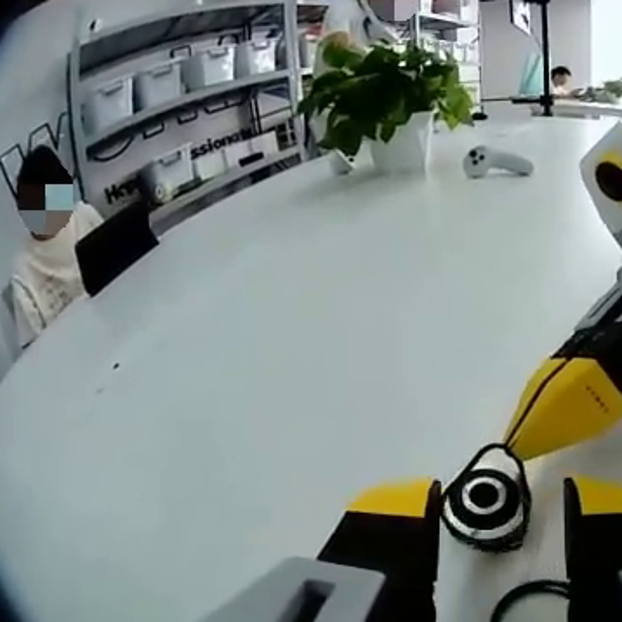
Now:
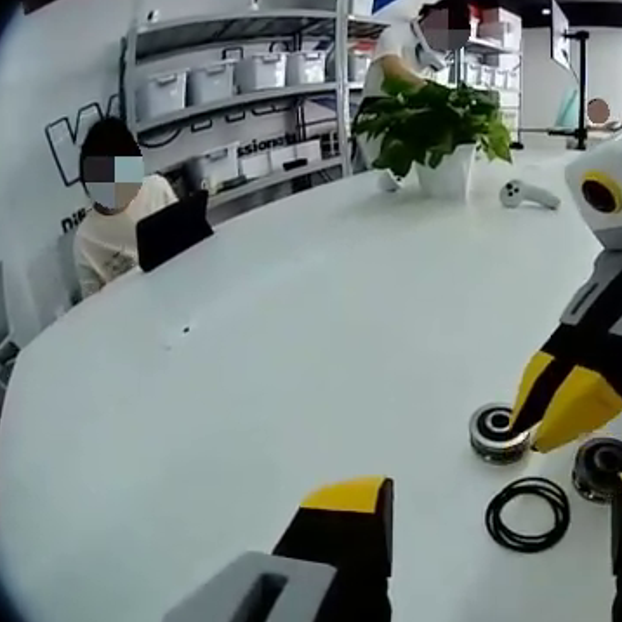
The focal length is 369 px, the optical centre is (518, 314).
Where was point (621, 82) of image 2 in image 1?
[583, 49]
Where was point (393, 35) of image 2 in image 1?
[339, 11]
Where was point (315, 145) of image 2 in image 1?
[271, 136]
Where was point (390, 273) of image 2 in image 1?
[335, 268]
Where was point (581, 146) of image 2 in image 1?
[547, 113]
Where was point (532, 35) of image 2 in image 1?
[490, 7]
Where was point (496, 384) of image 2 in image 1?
[475, 417]
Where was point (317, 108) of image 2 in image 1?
[270, 99]
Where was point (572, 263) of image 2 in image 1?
[556, 235]
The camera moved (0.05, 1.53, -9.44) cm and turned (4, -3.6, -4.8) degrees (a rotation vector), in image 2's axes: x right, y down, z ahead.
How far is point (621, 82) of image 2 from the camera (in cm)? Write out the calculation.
Match in image 1: (583, 49)
Lens distortion: too large to triangulate
Depth ≈ 431.9 cm
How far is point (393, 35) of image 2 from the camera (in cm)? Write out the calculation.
Match in image 1: (339, 11)
Lens distortion: too large to triangulate
Depth ≈ 109.3 cm
